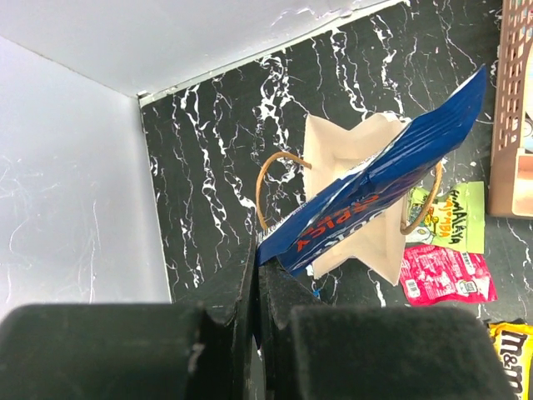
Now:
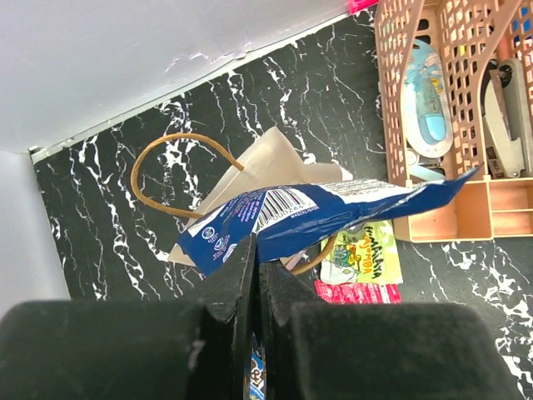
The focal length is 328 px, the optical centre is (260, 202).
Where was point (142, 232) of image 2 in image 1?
[230, 177]
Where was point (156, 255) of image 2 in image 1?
[240, 201]
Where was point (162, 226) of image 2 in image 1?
[249, 174]
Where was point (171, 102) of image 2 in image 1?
[272, 56]
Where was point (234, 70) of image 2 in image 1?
[338, 28]
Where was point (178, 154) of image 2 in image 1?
[272, 108]
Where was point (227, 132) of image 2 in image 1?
[323, 90]
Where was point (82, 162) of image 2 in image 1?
[183, 108]
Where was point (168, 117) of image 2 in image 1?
[267, 72]
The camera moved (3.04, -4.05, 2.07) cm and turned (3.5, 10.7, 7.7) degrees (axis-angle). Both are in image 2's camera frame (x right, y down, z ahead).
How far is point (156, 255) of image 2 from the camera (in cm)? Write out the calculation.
Match in image 1: (240, 201)
Lens distortion: small
With the camera's turn undone = (240, 201) rotated by (-3.5, -10.7, -7.7) degrees = (179, 228)
Shift in y = 228 − 255 = -27 px
Pixels from centre = 228 − 202 = 26 px
Depth = (focal length × move down − pixels from centre × move ahead) ÷ shift = (328 × (-4.05) − 26 × 2.07) ÷ (-27) = (-1328.4 − 53.82) ÷ (-27) = -1382.22 ÷ (-27) = 51.2 cm
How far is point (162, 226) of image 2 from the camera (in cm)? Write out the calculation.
Match in image 1: (249, 174)
Lens distortion: small
With the camera's turn undone = (249, 174) rotated by (-3.5, -10.7, -7.7) degrees = (184, 200)
Shift in y = 200 − 226 = -26 px
Pixels from centre = 200 − 202 = -2 px
Depth = (focal length × move down − pixels from centre × move ahead) ÷ shift = (328 × (-4.05) − (-2) × 2.07) ÷ (-26) = (-1328.4 − (-4.14)) ÷ (-26) = -1324.26 ÷ (-26) = 50.9 cm
